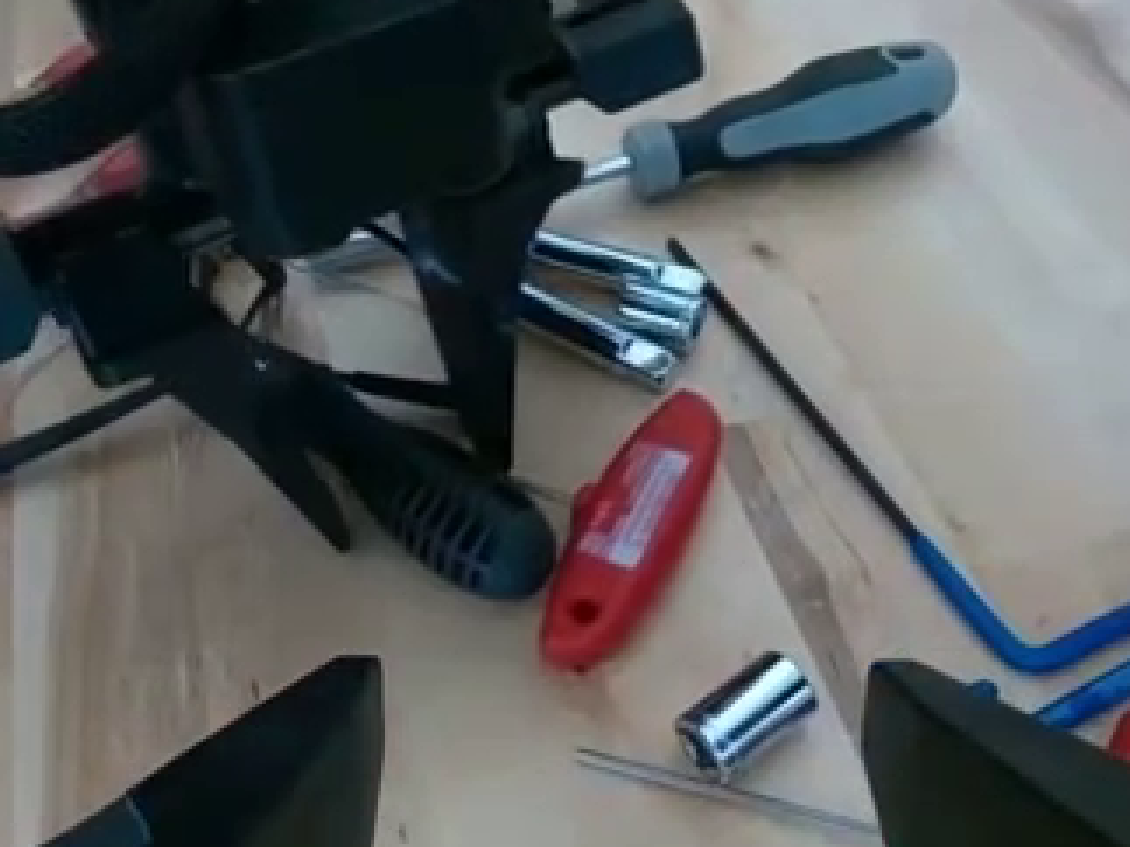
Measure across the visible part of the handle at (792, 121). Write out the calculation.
True size ≈ 10.2 cm
Opposite edges: (632, 175), (954, 67)
Apparent size = √((954 - 632)² + (175 - 67)²) = 340 px
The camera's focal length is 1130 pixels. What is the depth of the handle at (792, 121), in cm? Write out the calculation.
Depth = focal length × true size / apparent size = 1130 × 10.2 / 340 = 33.9 cm
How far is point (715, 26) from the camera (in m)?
0.40
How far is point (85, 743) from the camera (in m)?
0.25
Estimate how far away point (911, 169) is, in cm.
34.6
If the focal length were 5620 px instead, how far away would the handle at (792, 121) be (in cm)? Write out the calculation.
Depth = focal length × true size / apparent size = 5620 × 10.2 / 340 = 168.6 cm
